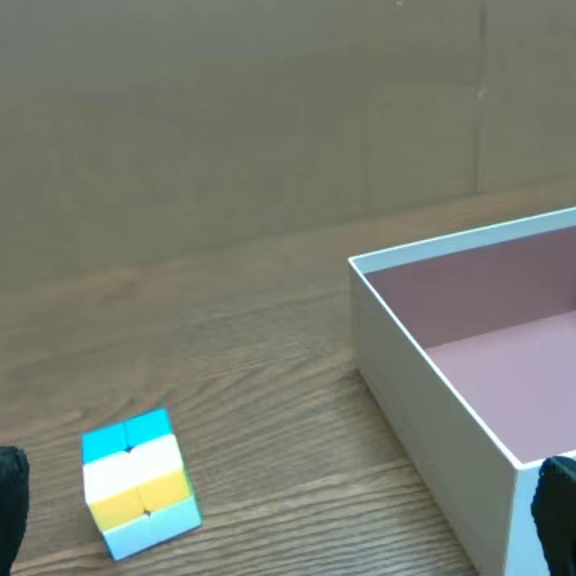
* **depth of the cube located at (140, 493):** 259 mm
* **the cube located at (140, 493) vert. offset from the gripper axis, wrist cam:** 134 mm down
* **the cube located at (140, 493) L-R distance from jaws:** 72 mm left
